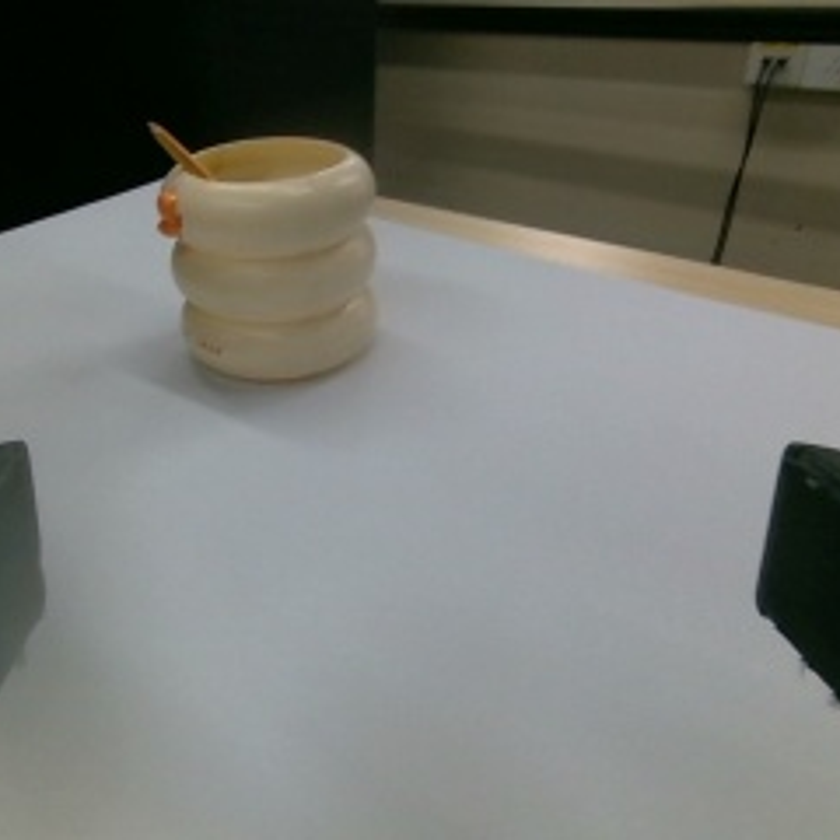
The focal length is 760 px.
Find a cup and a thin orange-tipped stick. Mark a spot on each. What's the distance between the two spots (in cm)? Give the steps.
Cup: at (267, 225), depth ≈ 32.8 cm
Thin orange-tipped stick: at (169, 145), depth ≈ 35.0 cm
Offset across the image ≈ 6.4 cm
Depth offset = 35.0 − 32.8 = 2.2 cm
Total distance = √(offset across the image² + depth offset²) = √(6.4² + 2.2²) = 6.8 cm
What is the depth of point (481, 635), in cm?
24.0
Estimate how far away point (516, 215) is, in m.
1.663
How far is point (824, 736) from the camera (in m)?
0.202
